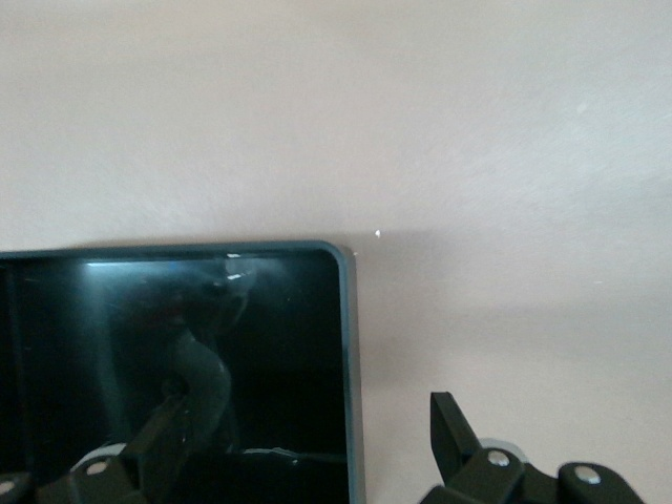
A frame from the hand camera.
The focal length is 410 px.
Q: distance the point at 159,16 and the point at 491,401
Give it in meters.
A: 0.371 meters
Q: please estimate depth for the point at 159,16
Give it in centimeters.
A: 30.1 centimeters
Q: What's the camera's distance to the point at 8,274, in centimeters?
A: 32.3 centimeters
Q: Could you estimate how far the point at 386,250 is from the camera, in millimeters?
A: 287 millimeters
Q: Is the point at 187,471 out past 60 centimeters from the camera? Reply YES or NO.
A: NO
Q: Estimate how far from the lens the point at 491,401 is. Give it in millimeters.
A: 284 millimeters
